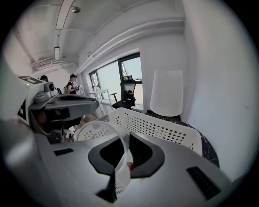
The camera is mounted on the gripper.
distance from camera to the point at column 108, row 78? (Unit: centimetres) 261.3
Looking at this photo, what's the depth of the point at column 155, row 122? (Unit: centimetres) 21.2
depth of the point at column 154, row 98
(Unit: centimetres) 25.2
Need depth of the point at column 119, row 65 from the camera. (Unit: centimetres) 193.2
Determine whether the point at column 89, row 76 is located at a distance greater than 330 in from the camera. No.
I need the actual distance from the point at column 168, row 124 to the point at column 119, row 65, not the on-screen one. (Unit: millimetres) 2295
